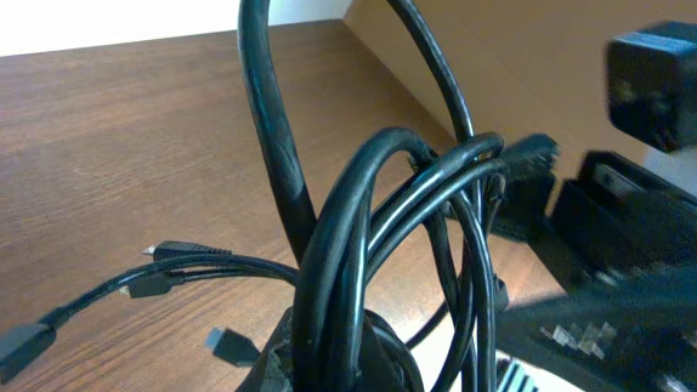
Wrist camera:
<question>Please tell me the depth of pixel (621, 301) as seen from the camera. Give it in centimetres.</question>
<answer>13 cm.</answer>
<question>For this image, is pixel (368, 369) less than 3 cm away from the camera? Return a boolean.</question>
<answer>False</answer>
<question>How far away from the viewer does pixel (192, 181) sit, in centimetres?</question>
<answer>52 cm.</answer>
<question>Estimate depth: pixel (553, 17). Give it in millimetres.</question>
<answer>723 mm.</answer>
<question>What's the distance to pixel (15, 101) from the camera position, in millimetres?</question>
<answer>460 mm.</answer>
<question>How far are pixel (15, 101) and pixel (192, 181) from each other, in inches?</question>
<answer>9 in.</answer>
